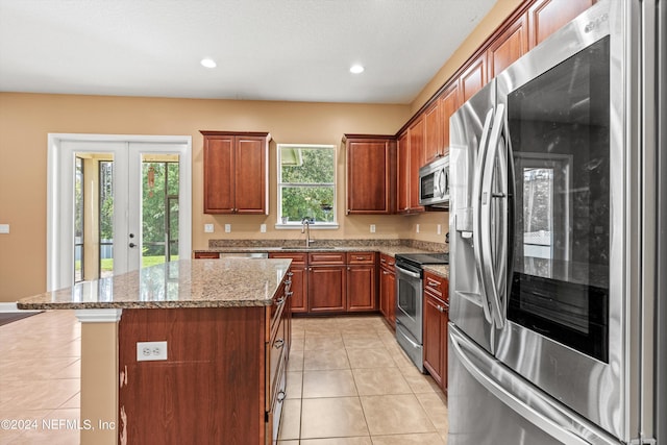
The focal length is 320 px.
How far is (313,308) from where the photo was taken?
4.18 m

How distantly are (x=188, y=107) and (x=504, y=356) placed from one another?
4944 mm

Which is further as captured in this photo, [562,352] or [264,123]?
[264,123]

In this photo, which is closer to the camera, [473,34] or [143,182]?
[473,34]

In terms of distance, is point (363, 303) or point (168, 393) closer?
point (168, 393)

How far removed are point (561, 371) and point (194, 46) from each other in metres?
3.91

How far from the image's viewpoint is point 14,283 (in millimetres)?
4445

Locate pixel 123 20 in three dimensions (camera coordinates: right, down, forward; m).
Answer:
(-1.91, -1.84, 2.92)

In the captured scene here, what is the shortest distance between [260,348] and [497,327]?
93 centimetres

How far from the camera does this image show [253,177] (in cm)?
437

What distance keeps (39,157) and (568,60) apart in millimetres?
6018

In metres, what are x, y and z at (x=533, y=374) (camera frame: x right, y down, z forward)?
(0.59, 0.45, 0.95)

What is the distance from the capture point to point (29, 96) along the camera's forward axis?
4488 millimetres

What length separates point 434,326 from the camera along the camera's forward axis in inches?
93.9

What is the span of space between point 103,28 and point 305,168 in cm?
272

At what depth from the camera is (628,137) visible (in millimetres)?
685

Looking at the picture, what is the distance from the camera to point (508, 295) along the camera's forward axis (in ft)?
3.49

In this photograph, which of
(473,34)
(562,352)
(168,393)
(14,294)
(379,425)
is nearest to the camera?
(562,352)

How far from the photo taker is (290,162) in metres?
4.84

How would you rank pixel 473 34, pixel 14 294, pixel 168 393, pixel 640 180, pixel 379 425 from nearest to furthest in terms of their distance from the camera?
pixel 640 180 → pixel 168 393 → pixel 379 425 → pixel 473 34 → pixel 14 294

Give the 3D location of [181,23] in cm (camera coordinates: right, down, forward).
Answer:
(-140, -184, 296)

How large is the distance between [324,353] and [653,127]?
289 cm

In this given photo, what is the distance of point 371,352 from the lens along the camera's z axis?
3094mm
